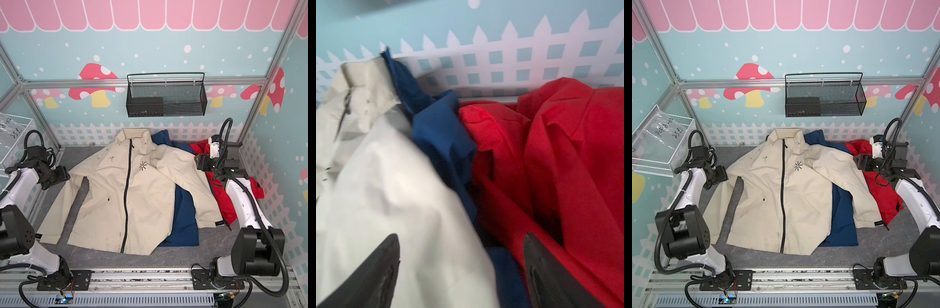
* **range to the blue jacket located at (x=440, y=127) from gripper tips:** 12 cm
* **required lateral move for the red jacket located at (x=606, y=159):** Right
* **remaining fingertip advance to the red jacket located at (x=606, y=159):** 7 cm
